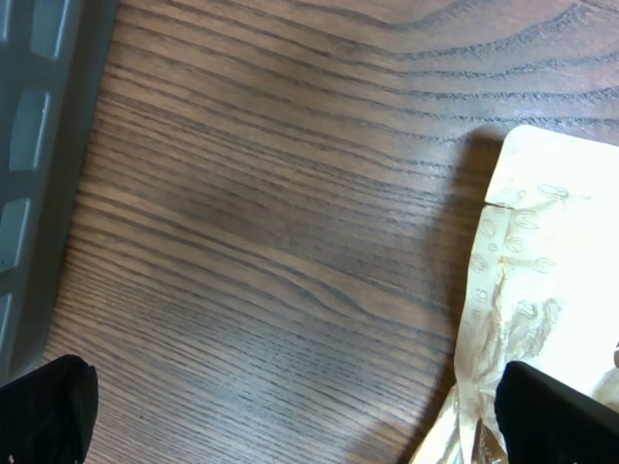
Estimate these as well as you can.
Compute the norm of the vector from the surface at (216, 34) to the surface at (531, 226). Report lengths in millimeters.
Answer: 137 millimeters.
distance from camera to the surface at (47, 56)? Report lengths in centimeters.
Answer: 12.5 centimeters.
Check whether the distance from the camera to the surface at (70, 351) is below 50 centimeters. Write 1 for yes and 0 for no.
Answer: 1
